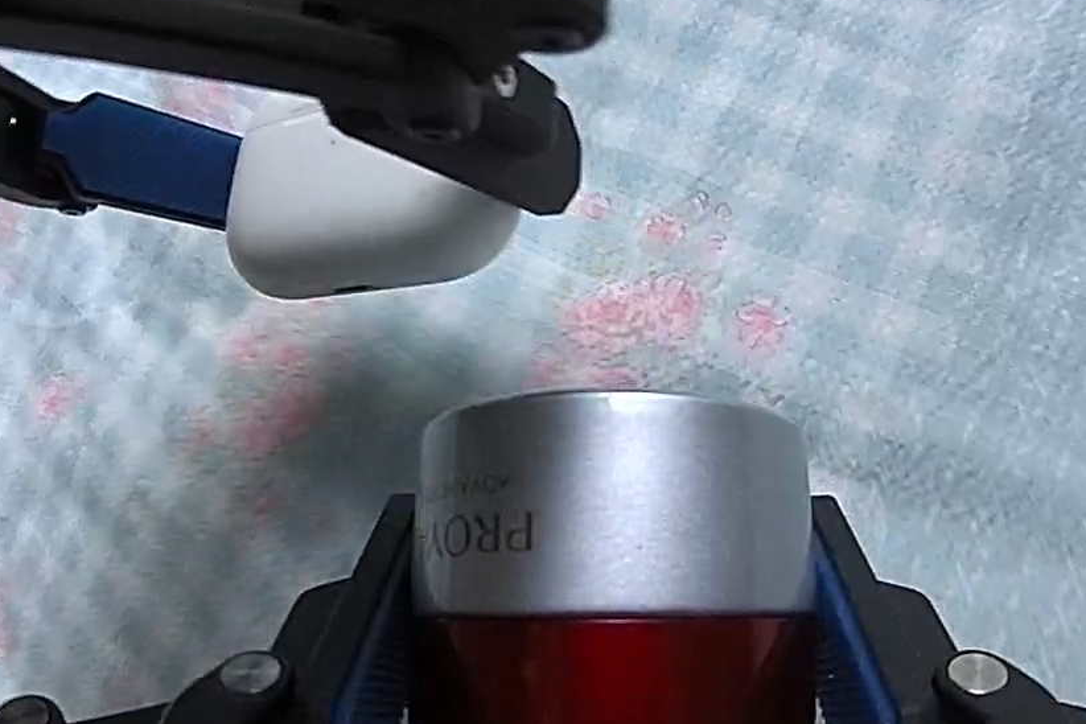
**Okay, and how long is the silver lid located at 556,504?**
Around 4.8 centimeters, longest side.

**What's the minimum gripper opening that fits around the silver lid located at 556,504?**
I'd estimate 2.5 centimeters.

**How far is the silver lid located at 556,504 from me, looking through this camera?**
8.8 centimeters, roughly.

